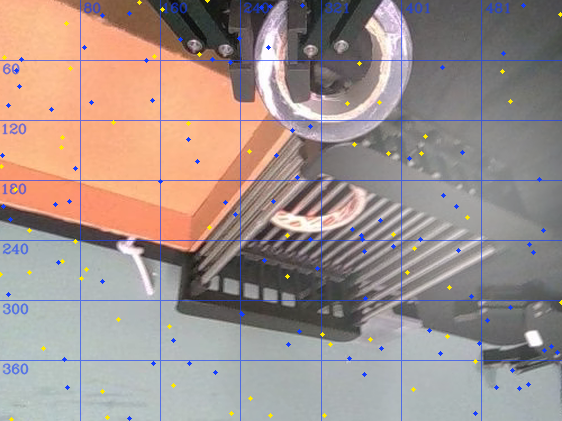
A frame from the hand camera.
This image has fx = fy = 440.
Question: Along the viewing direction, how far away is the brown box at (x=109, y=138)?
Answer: 34.9 cm

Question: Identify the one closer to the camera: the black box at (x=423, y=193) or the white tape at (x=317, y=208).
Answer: the black box

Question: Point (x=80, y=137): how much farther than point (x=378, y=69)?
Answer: 16.8 cm

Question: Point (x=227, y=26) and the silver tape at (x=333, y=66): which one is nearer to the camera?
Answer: point (x=227, y=26)

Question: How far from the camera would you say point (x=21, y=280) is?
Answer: 43.3 cm

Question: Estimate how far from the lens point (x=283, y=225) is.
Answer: 41.3 cm

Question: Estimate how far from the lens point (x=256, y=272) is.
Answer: 52.3 cm

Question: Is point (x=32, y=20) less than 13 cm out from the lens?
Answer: no

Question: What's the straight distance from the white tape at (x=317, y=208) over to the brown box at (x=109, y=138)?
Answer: 19.0 cm

